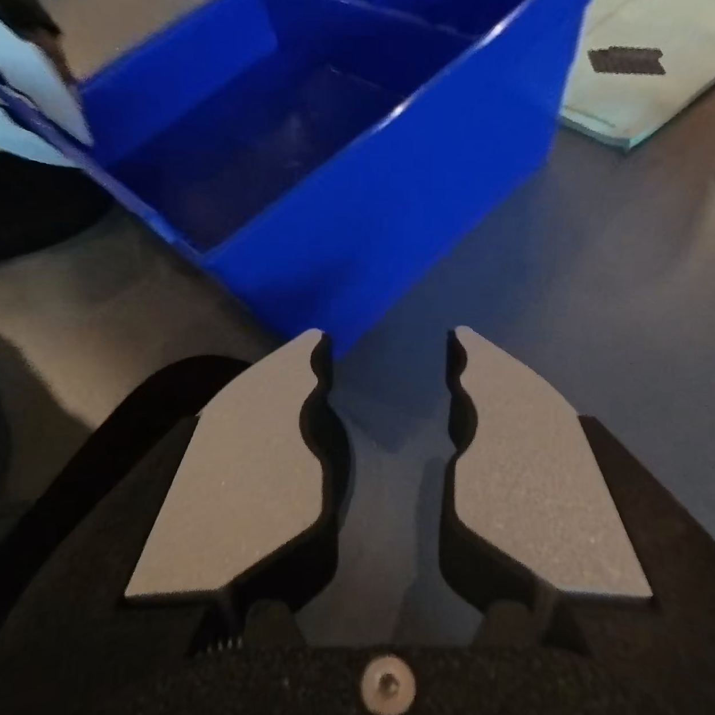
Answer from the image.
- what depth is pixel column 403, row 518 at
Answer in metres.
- The camera is 0.183 metres from pixel column 403, row 518.
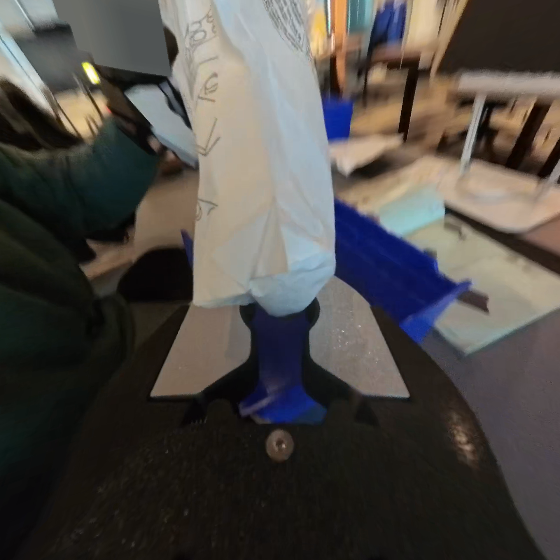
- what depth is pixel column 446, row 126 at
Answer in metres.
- The camera is 2.507 metres from pixel column 446, row 126.
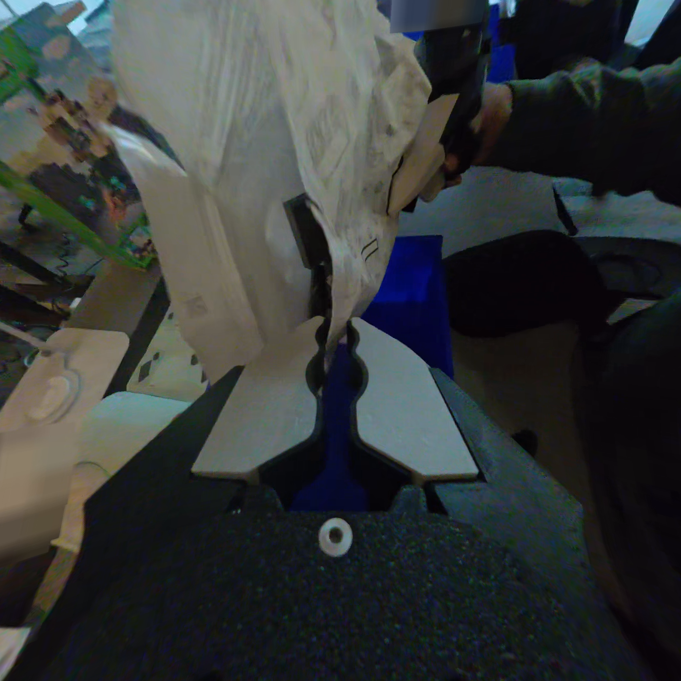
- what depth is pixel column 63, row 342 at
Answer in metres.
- The camera is 0.463 metres from pixel column 63, row 342.
